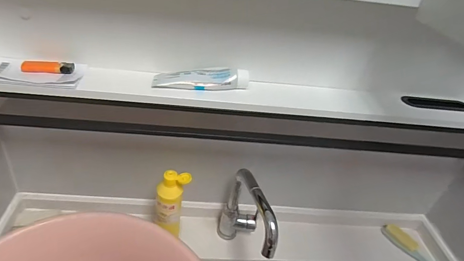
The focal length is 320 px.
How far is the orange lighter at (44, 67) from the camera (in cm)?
54.2
